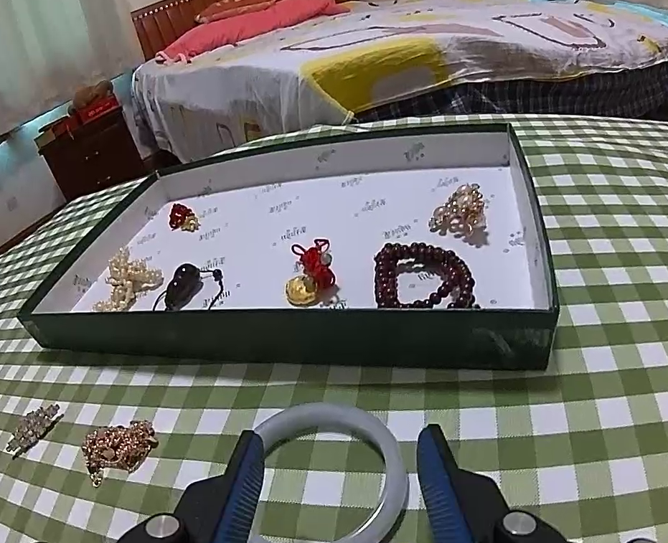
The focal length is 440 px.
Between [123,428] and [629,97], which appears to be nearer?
[123,428]

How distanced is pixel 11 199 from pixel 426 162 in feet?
8.451

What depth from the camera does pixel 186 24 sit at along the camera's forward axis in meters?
2.119

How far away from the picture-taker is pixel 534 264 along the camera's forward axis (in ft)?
0.671

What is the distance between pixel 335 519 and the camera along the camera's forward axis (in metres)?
0.137

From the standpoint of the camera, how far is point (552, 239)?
23.7 centimetres

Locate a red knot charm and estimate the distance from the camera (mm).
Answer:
(312, 267), 247 mm

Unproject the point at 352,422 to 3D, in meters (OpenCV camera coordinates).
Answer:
(0.007, 0.058, 0.163)

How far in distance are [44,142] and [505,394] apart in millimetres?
2263

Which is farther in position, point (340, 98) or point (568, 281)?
point (340, 98)

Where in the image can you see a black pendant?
(182, 283)

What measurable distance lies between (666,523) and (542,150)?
11.56 inches

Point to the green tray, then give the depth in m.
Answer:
(295, 336), 0.189 m

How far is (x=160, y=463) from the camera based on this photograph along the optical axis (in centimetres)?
17.1

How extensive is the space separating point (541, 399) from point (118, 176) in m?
2.262

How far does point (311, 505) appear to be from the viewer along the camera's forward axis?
143 mm

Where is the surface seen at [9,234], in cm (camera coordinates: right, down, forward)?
(-190.7, -29.1, 208.3)

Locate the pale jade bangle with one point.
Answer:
(330, 487)

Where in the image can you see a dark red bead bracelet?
[423,275]

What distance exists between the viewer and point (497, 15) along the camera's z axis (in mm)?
889

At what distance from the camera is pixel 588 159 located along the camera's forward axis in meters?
0.302

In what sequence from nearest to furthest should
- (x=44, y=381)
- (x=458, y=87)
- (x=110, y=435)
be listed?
(x=110, y=435) < (x=44, y=381) < (x=458, y=87)
